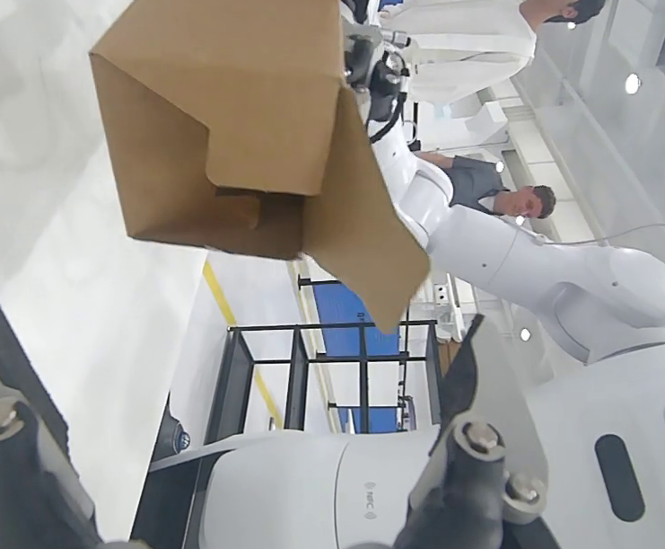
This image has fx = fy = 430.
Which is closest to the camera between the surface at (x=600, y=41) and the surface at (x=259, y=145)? The surface at (x=259, y=145) is nearer the lens.
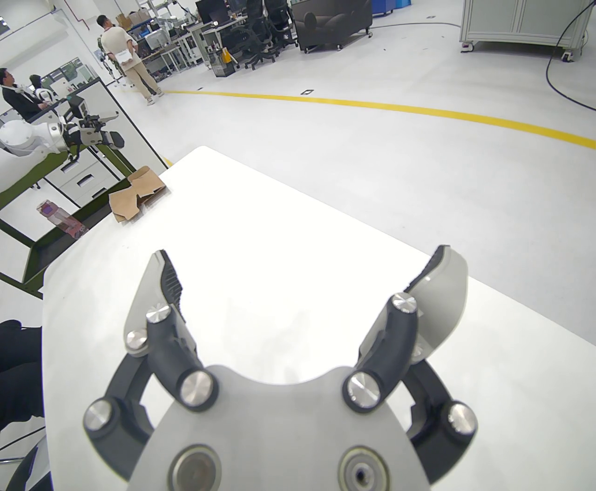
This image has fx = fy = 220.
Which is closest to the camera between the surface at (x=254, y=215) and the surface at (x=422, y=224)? The surface at (x=254, y=215) is nearer the lens.
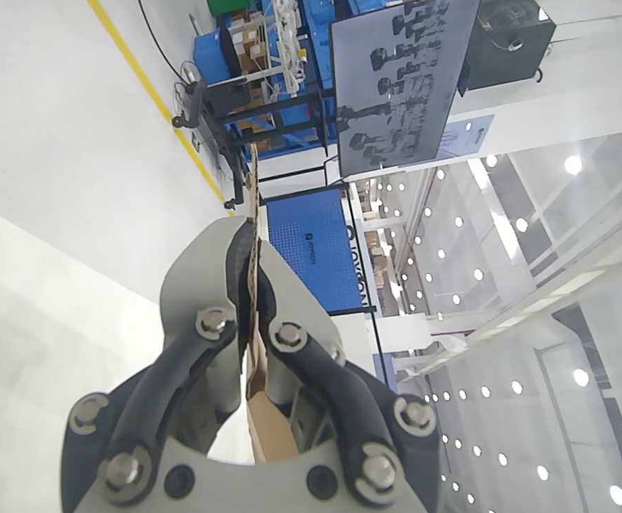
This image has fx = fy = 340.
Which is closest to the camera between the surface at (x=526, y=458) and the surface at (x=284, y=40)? The surface at (x=284, y=40) is nearer the lens.
